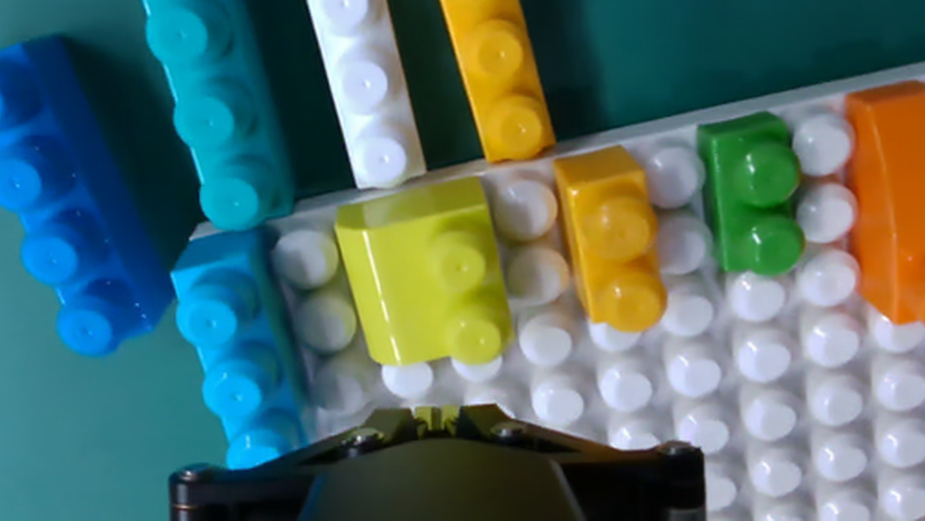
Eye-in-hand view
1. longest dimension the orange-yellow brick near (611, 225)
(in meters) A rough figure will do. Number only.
0.07
